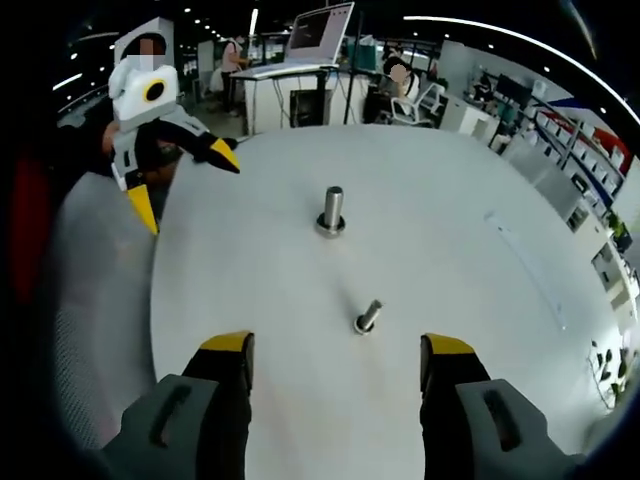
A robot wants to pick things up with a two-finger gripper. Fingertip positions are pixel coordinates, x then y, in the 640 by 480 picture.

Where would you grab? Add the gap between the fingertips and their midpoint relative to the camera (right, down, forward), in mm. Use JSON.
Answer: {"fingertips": [[317, 210], [347, 214]], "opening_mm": 36, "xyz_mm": [6, -38, 253]}

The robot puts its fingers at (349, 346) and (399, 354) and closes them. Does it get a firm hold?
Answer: No

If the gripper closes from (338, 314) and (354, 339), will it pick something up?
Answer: No

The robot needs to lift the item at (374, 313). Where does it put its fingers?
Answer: [[363, 339], [376, 296]]

